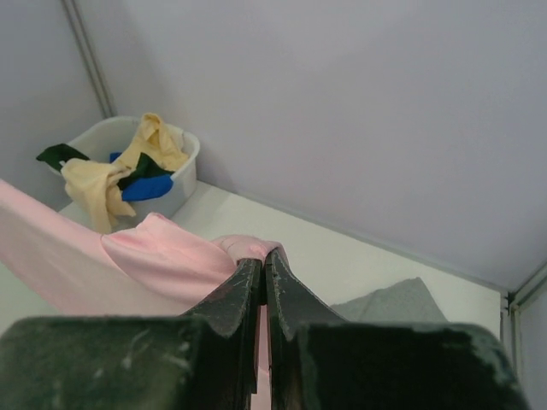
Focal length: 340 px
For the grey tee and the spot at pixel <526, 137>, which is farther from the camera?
the grey tee

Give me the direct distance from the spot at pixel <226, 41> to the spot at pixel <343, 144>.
32.9 centimeters

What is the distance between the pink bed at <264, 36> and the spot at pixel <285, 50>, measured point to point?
can't see any pink bed

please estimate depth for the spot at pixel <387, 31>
55.3 centimeters

